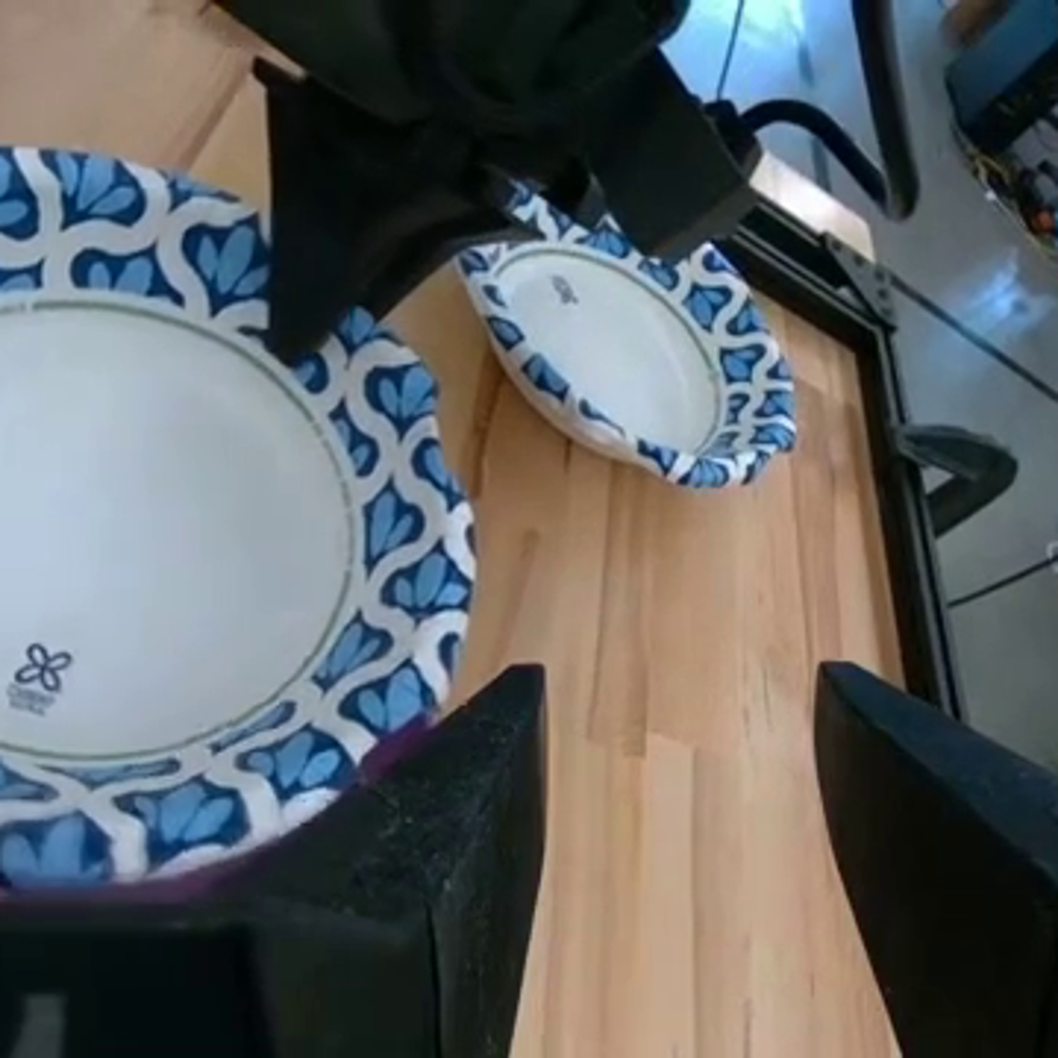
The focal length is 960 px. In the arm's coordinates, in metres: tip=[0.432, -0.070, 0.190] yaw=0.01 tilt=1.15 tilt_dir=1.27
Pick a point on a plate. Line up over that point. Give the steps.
Plate: pixel (69, 545)
Going straight down, the gripper lands at: (198, 1024)
Error right in the picture: about -0.069 m
Error up in the picture: about 0.107 m
Picture right, in the arm's axes = (cos(yaw), sin(yaw)) = (cos(0.01), sin(0.01)) = (1.000, 0.010)
Picture up, in the arm's axes = (-sin(yaw), cos(yaw)) = (-0.010, 1.000)
Move = error right * picture right + error up * picture up = -0.069 * (1.000, 0.010) + 0.107 * (-0.010, 1.000) = (-0.070, 0.106) m
Goal = tip + move = (0.432, -0.070) + (-0.070, 0.106) = (0.362, 0.036) m
Distance to move = sqrt((-0.070)^2 + 0.106^2) = 0.127 m
Lined up already (within 0.02 m)? 0.127 >= 0.02, so no
